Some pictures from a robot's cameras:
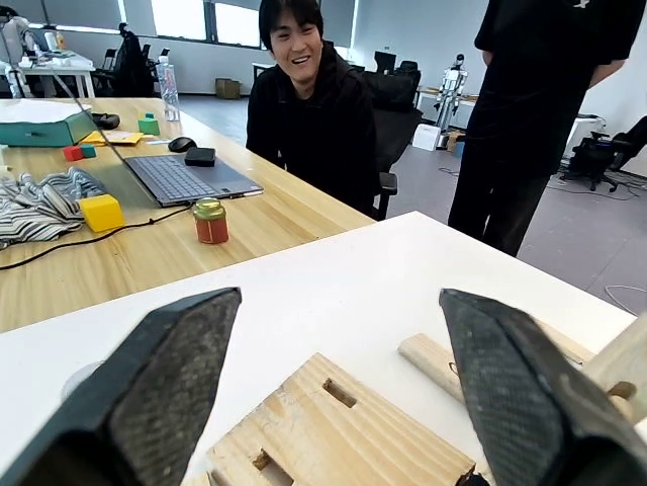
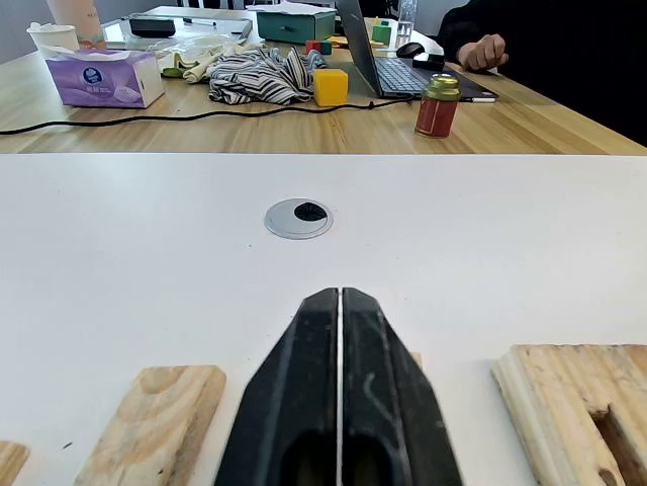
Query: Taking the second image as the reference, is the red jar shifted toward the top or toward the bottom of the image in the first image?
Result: toward the bottom
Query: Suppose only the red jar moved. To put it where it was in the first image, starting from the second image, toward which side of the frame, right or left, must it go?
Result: left
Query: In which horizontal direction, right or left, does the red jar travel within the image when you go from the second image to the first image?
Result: left
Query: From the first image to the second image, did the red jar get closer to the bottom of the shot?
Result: no
